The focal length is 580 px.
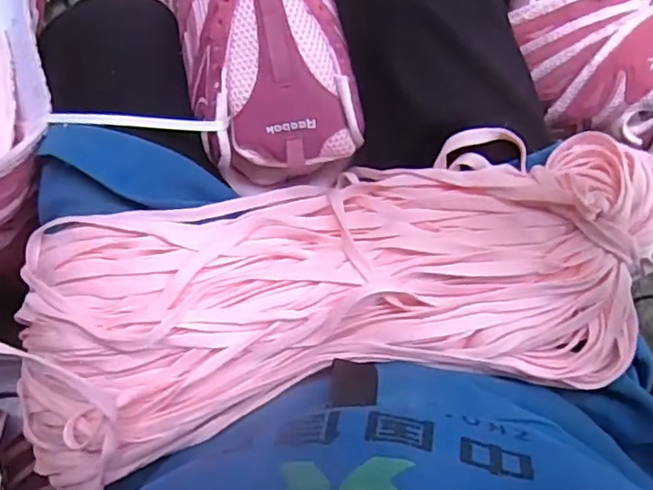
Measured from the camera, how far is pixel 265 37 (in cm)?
34.1

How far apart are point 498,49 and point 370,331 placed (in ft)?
0.596

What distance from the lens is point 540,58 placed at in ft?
1.906

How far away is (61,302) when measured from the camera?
0.338 metres

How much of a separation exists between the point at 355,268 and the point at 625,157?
158mm

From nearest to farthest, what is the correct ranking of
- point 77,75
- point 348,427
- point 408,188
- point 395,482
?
point 395,482 < point 348,427 < point 408,188 < point 77,75

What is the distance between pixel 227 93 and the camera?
351mm

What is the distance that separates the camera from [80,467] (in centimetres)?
33.3

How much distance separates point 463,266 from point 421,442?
0.340 ft

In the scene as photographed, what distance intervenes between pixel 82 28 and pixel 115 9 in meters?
0.027

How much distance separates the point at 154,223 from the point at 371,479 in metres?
0.192

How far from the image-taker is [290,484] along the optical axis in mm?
246

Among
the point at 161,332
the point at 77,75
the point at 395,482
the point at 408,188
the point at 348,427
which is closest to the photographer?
the point at 395,482

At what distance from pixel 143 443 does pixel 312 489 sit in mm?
128

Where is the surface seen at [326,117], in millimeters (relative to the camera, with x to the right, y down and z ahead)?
(0, -78, 354)

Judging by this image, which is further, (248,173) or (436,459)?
(248,173)

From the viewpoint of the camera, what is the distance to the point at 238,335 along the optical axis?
0.320 meters

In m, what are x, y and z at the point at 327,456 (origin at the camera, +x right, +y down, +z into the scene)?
(0.000, 0.090, 0.252)

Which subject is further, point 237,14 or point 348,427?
point 237,14

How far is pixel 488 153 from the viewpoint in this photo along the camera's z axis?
34.2cm

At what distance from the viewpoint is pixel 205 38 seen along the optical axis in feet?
1.164

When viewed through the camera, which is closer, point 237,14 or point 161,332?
point 161,332

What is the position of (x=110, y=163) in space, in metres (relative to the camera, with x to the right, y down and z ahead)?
(-0.125, -0.047, 0.330)
